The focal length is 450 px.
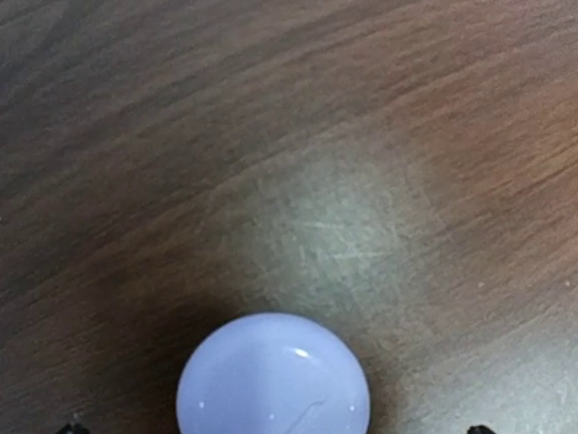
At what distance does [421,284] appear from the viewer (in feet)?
0.420

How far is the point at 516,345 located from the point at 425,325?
3.2cm

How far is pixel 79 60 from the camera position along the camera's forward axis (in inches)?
5.44

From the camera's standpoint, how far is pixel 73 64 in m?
0.138

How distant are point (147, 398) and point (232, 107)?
0.301 ft

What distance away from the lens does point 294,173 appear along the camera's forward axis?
0.436 feet

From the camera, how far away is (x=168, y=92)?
0.137 metres

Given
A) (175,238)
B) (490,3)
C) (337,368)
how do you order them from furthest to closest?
1. (490,3)
2. (175,238)
3. (337,368)

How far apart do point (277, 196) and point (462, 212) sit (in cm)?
5.8

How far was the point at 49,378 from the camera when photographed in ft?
0.384

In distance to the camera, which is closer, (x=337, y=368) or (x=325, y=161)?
(x=337, y=368)

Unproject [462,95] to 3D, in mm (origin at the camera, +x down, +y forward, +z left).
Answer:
(-41, 141, -59)

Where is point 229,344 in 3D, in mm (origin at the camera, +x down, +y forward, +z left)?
(31, 106, 14)

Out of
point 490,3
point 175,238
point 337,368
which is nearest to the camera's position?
point 337,368

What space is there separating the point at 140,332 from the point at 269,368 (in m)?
0.042

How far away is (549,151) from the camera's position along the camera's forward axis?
13.9cm

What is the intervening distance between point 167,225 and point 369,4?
0.104m

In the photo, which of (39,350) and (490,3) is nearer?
(39,350)

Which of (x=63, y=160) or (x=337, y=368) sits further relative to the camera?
(x=63, y=160)

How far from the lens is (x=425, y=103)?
5.51 inches

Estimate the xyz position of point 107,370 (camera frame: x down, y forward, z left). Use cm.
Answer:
(4.5, 11.9, 5.3)

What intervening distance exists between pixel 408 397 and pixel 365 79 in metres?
0.100

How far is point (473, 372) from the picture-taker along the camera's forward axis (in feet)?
0.404
